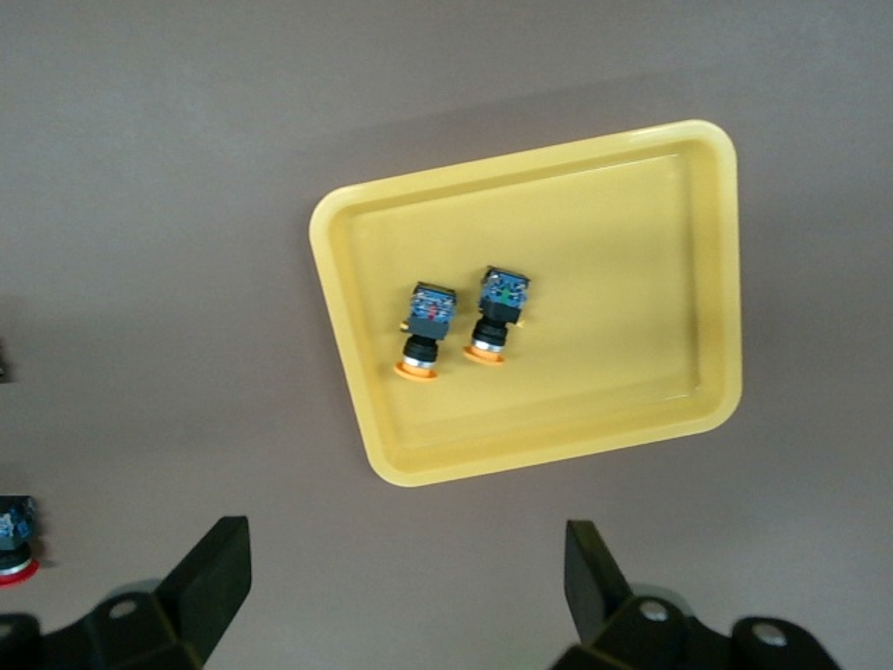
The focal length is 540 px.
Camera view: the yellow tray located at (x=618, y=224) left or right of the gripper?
right
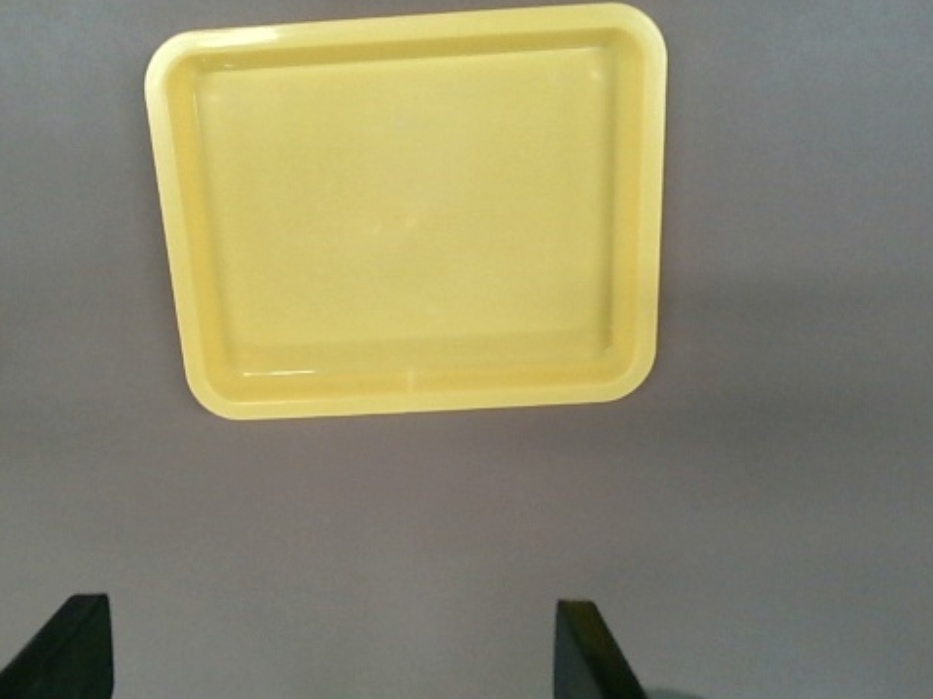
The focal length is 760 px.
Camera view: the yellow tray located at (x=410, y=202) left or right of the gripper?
right
